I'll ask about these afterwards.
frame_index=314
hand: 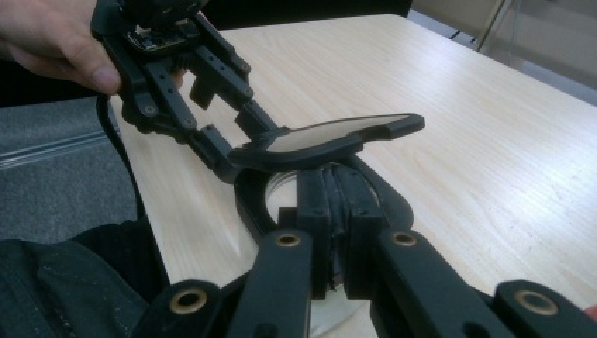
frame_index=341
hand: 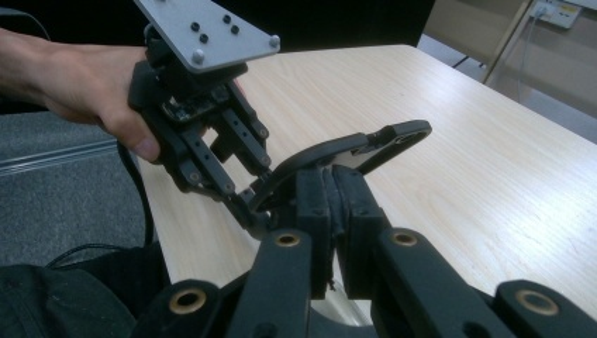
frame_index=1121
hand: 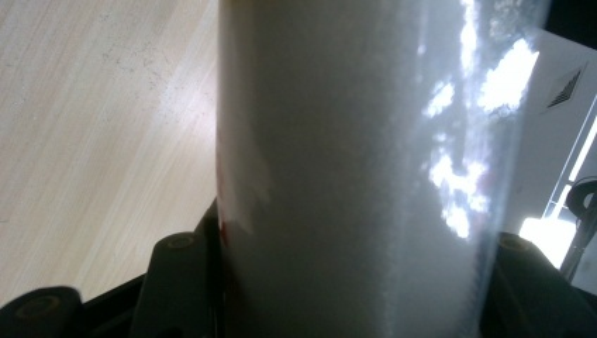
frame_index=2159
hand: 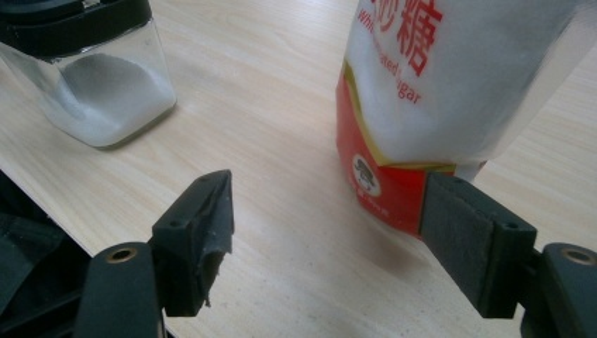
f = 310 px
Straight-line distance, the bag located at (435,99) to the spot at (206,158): 15.0cm.
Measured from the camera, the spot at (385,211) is 15.3cm away.
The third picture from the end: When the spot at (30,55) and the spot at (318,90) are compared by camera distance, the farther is the spot at (318,90).
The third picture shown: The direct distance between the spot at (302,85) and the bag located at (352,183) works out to 1.9cm.
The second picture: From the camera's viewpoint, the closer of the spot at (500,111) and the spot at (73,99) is the spot at (73,99).
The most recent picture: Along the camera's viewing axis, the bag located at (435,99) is 9.8cm out.
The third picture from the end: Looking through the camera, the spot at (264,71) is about 48.5cm away.
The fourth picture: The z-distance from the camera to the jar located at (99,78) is 17.4cm.
